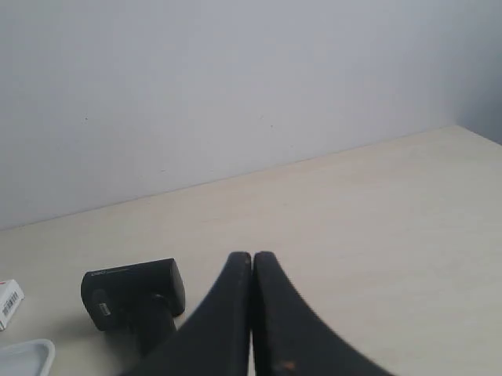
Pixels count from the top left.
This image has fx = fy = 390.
[request] In the gripper's camera frame: up or down to point at the black barcode scanner?
[reply] Down, toward the black barcode scanner.
[request] How far is the fingertip position from the white tray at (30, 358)?
[reply] My estimate: 15.6 in.
[request] Tool tip moves 4 in along its heading. Still short of the black barcode scanner afterwards? Return a boolean.
[reply] true
[request] how far is the black barcode scanner off the gripper centerline, left or right?
[reply] It comes to 4.3 in to the left.
